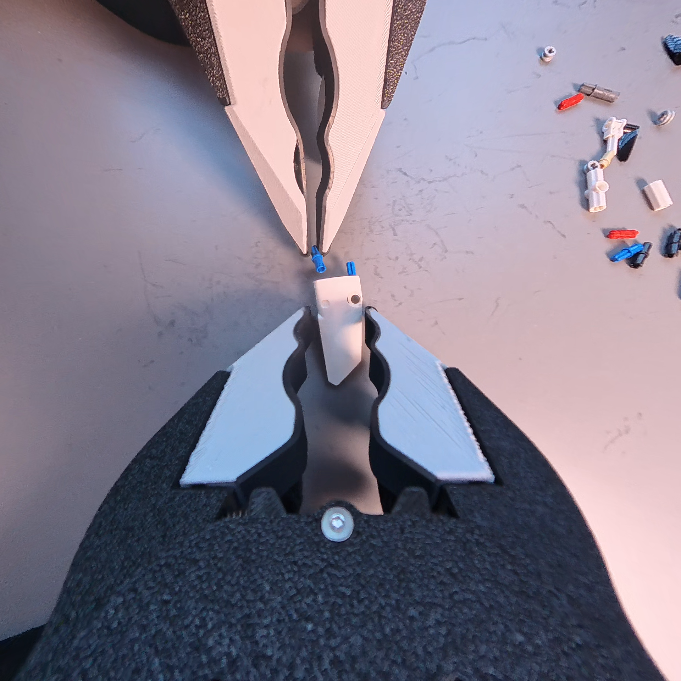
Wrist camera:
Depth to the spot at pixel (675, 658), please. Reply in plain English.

The camera's distance to the spot at pixel (675, 658) comes out to 134 millimetres.

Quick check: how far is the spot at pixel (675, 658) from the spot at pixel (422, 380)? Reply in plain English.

Going straight from the spot at pixel (675, 658) to the spot at pixel (422, 380) covers 195 millimetres.

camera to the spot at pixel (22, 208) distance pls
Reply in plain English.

The image puts the spot at pixel (22, 208) at a depth of 161 millimetres.

